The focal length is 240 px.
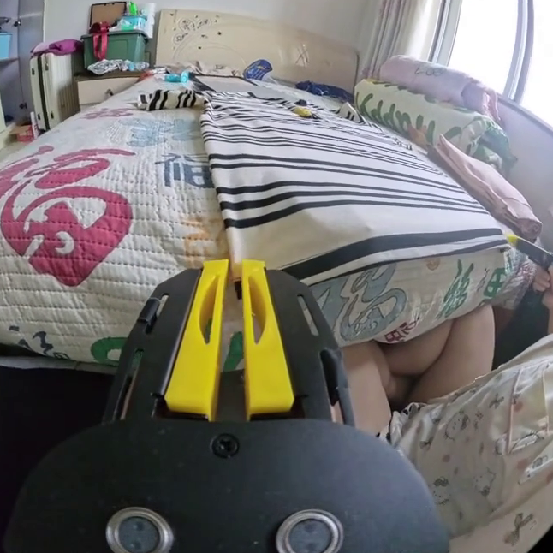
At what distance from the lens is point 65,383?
242 millimetres

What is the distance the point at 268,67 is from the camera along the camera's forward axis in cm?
233.5

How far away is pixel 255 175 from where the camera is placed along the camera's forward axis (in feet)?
1.198

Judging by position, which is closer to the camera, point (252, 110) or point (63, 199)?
point (63, 199)

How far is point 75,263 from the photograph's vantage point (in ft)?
0.705

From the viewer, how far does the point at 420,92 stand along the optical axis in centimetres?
143.0

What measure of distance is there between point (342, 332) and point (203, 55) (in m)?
3.337

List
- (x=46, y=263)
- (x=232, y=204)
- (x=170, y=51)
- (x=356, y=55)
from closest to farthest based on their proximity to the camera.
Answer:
1. (x=46, y=263)
2. (x=232, y=204)
3. (x=170, y=51)
4. (x=356, y=55)

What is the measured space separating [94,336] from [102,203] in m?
0.178

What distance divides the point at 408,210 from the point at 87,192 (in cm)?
52.6

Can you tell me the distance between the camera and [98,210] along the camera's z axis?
240 millimetres

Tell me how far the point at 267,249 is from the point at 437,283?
45.1cm

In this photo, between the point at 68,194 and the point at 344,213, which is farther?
the point at 344,213

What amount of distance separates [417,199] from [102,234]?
57.6 centimetres

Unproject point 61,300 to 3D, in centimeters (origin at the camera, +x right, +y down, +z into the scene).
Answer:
(-25.8, 3.6, 21.5)

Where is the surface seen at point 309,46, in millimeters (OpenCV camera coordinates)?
(609, -3047, 2335)

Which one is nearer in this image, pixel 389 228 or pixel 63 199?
pixel 63 199

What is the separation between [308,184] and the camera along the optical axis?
14.85 inches

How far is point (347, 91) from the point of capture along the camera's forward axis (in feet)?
9.307

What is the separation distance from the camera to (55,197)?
8.22 inches

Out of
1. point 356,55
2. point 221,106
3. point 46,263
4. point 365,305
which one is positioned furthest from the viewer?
point 356,55

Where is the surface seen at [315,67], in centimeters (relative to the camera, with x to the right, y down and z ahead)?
(67.8, -284.1, 255.5)

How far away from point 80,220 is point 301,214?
0.290 meters
